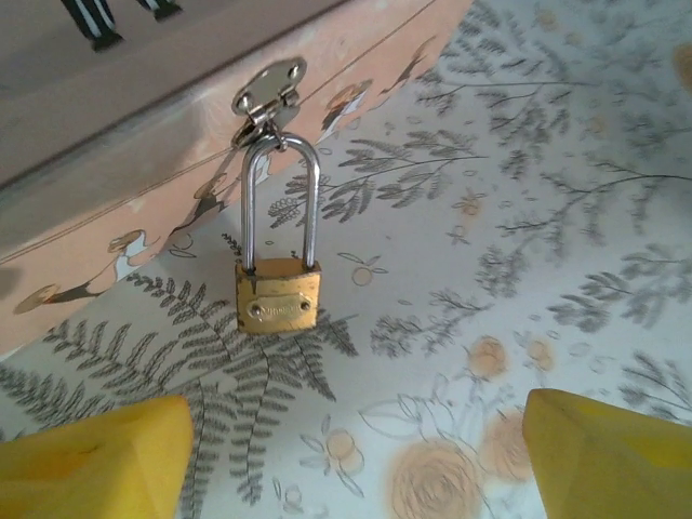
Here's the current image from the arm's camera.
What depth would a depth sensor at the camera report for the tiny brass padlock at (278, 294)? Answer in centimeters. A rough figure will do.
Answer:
I'd say 15 cm.
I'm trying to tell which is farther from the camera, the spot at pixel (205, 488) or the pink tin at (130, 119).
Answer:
I'd go with the spot at pixel (205, 488).
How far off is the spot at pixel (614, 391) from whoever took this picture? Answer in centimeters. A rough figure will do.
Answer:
About 19 cm.
